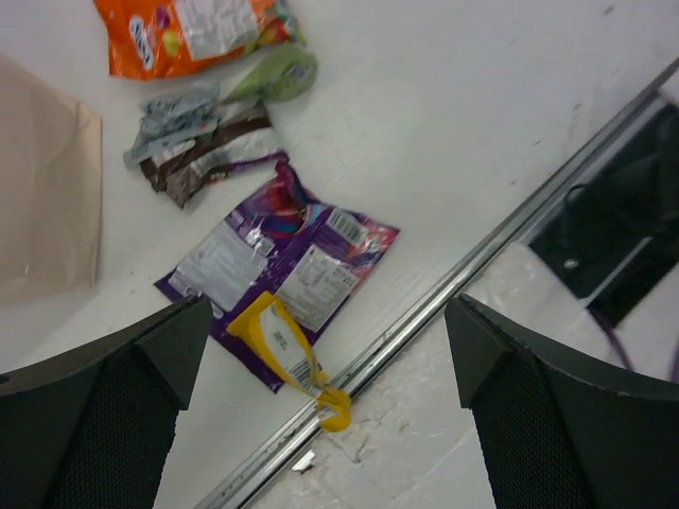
1. How far does pixel x=529, y=435 lie from the point of view of this shot?
0.063 meters.
2. Say the depth of pixel x=255, y=426.
0.358 meters.
3. What's the depth of pixel x=611, y=225 in this frame?
0.370 meters.
4. Identify the one closer to the camera: pixel x=136, y=485 or pixel x=159, y=193.
Pixel x=136, y=485.
5. Can you tell if pixel x=380, y=63 is more than 0.2 meters away from the camera? True or false?
True.
6. For this image, is pixel x=352, y=233 less than 0.46 meters away from the camera? True or false?
True.
